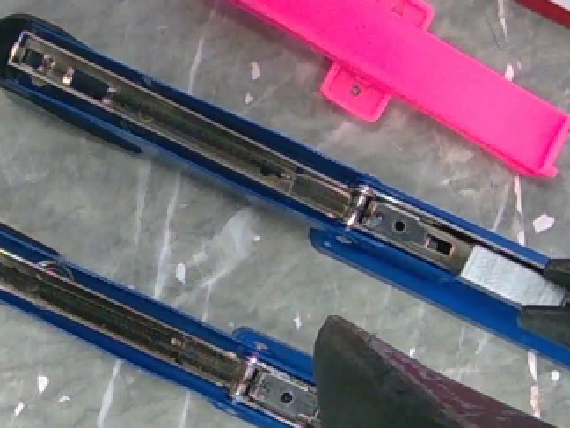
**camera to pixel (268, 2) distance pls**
27.9 centimeters

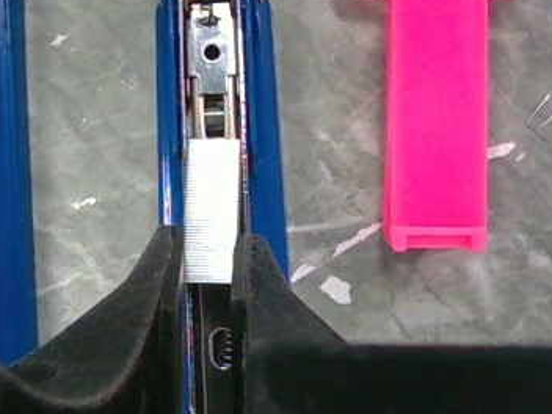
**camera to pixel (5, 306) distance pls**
18.2 centimeters

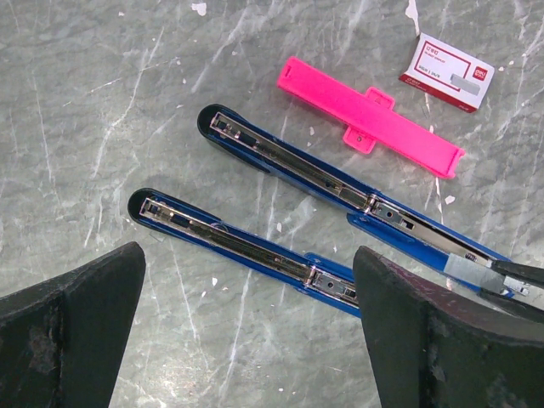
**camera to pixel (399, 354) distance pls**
9.9 centimeters

